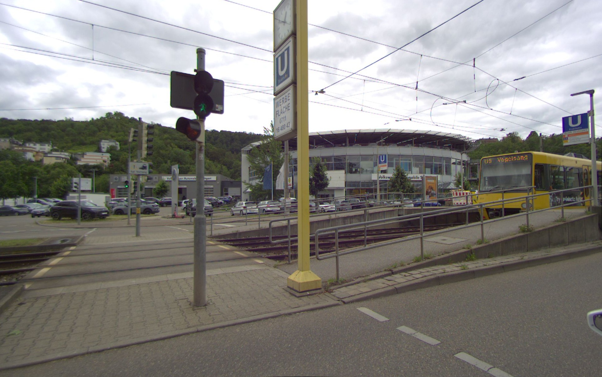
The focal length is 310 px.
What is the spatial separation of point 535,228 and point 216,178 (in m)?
73.1

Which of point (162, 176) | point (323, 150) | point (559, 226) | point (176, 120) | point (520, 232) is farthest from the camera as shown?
point (162, 176)

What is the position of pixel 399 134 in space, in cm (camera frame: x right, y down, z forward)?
(1784, -1001, 5715)

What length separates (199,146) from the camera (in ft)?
13.9

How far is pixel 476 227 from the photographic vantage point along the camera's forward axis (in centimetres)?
884

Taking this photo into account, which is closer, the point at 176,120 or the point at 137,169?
the point at 176,120

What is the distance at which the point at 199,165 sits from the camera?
422cm

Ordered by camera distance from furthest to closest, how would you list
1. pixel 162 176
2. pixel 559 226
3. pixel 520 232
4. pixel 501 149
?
pixel 162 176
pixel 501 149
pixel 559 226
pixel 520 232

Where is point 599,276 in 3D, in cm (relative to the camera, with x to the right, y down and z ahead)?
(575, 159, 599)

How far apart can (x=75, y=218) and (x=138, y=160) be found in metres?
16.2

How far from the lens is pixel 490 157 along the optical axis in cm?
1513

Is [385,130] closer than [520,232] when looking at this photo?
No

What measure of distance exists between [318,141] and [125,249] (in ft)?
191

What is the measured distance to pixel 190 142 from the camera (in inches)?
161

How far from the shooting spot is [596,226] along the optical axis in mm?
10415

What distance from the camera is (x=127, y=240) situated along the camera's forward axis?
435 inches

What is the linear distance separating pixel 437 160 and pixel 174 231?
5315 cm

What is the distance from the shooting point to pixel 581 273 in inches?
244

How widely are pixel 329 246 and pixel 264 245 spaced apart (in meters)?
2.16

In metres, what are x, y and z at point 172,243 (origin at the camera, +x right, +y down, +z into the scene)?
(-4.29, 1.65, 10.12)

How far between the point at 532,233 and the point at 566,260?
1.08 meters

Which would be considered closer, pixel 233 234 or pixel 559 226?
pixel 559 226

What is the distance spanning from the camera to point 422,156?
5491cm
